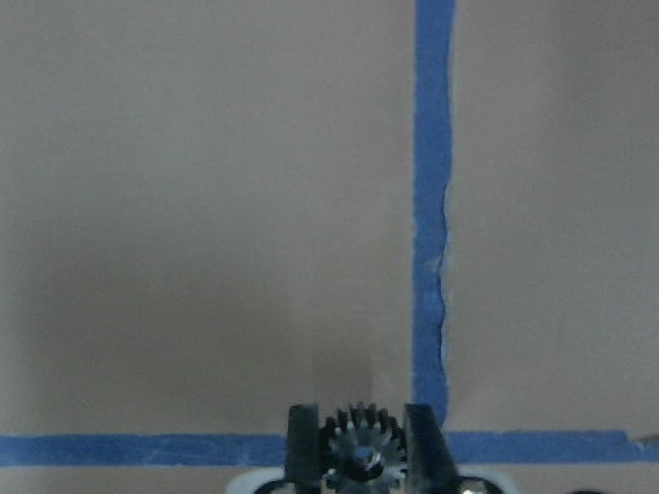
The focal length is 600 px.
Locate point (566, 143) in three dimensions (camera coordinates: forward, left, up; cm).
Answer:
(15.5, -6.1, 2.7)

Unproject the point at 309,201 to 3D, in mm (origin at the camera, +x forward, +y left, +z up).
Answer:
(158, 5, 12)

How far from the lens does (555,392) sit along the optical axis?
169 mm

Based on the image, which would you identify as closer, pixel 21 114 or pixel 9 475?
pixel 21 114

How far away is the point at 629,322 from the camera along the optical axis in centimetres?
16.5

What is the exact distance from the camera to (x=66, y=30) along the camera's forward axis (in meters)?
0.150

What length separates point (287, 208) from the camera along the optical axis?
0.159 m

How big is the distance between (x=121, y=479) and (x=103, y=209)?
0.079 metres

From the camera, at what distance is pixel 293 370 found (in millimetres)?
168

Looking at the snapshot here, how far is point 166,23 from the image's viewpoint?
14.9 centimetres

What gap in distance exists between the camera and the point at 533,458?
0.568 feet

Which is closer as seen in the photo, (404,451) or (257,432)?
(404,451)

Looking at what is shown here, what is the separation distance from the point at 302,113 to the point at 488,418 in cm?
9.8

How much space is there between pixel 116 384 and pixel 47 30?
0.317 feet

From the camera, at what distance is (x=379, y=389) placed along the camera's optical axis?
0.169m

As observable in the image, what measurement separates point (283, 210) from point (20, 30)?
81 millimetres

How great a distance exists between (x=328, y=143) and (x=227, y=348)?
6.3cm

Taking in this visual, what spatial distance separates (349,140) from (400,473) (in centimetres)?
8.0

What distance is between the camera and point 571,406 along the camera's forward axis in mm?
170

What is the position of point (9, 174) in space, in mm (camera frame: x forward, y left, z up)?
(157, 85, 19)

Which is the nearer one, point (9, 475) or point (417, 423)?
point (417, 423)
